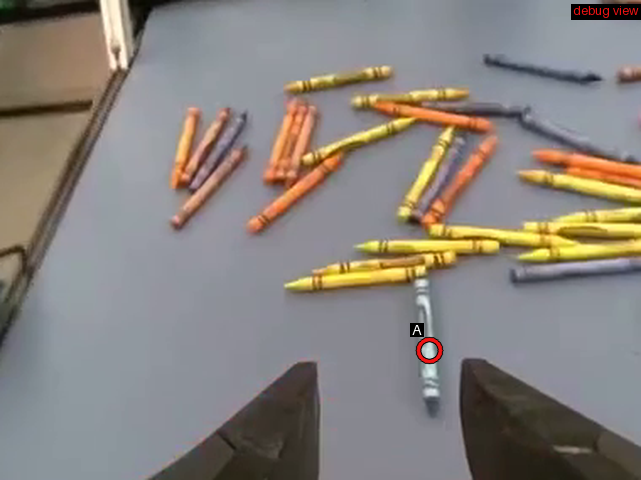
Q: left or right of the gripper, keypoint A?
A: Compared with the jaws, keypoint A is off to the right.
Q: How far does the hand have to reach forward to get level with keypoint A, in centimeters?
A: In the gripper's forward direction, the gap from the tips to keypoint A measures 19.3 cm.
